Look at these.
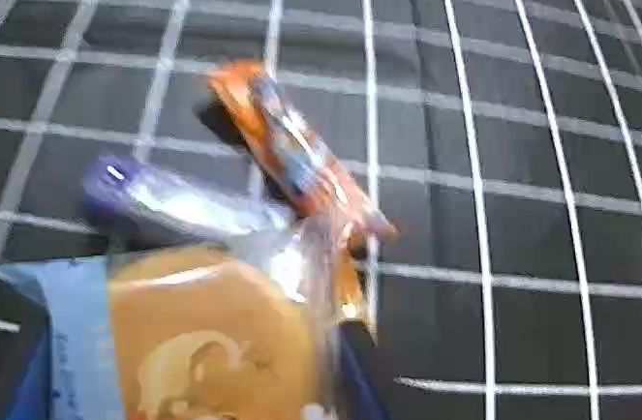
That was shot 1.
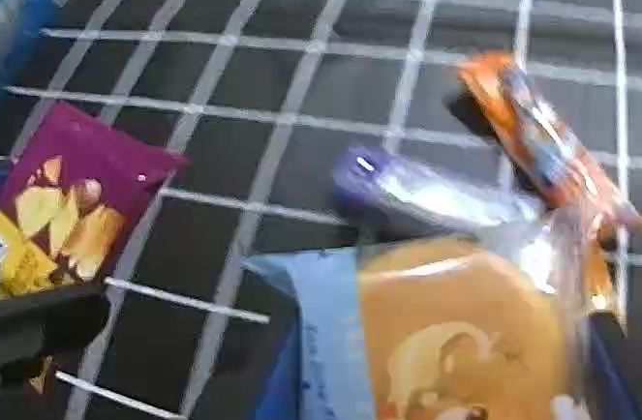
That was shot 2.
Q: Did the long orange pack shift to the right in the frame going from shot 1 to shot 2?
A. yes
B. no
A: A
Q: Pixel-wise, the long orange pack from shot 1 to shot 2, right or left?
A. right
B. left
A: A
